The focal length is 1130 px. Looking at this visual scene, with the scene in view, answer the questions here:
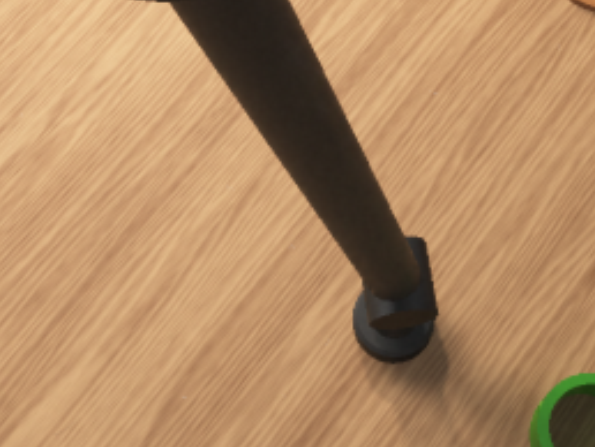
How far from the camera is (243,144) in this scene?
108.1 centimetres

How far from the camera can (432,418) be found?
98.6cm

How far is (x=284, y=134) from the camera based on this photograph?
53.6 centimetres

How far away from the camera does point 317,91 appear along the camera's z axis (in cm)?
51.9

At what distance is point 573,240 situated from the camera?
1.03 metres
